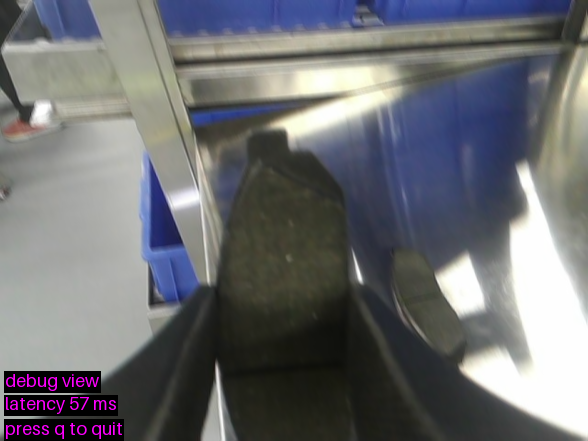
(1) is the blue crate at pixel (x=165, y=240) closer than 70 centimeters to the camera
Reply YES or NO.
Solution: NO
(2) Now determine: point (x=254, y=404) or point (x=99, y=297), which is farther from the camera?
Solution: Point (x=99, y=297)
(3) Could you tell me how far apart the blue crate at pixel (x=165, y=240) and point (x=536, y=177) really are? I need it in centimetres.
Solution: 69.3 centimeters
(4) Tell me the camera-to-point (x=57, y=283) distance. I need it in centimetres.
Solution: 148.8 centimeters
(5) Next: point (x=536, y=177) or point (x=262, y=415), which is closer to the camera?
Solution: Point (x=262, y=415)
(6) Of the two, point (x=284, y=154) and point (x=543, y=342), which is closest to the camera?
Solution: Point (x=284, y=154)
